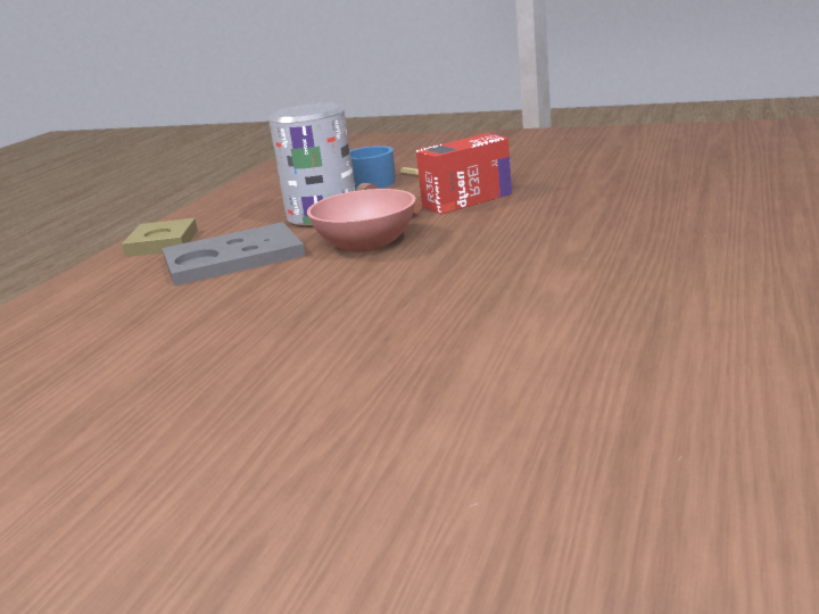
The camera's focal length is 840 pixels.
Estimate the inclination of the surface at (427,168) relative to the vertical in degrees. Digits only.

0

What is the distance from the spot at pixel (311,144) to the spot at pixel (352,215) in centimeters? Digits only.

7.7

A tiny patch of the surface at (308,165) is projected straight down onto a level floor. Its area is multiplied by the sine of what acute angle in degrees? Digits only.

0

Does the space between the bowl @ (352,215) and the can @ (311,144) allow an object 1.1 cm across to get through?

yes

